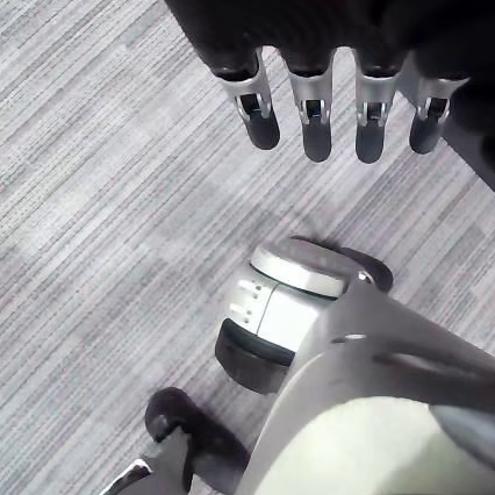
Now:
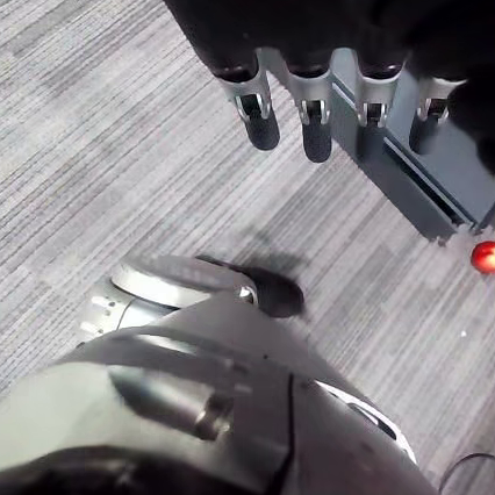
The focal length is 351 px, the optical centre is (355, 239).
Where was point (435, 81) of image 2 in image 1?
on the gripper
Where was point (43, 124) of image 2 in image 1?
[155, 113]
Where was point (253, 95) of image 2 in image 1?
on the gripper
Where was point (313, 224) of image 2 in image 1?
[401, 205]
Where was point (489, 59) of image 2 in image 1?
on the gripper
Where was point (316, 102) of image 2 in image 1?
on the gripper
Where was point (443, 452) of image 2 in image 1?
out of view
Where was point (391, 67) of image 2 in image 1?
on the gripper
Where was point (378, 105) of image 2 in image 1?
on the gripper
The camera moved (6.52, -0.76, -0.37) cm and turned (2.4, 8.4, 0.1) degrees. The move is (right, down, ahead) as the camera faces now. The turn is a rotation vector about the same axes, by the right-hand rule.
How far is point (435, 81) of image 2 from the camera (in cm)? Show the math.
Match in image 1: it moves with the camera, so can't triangulate
Estimated depth ≈ 13.2 cm
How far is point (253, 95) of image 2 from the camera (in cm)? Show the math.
Match in image 1: it moves with the camera, so can't triangulate
Estimated depth ≈ 13.3 cm
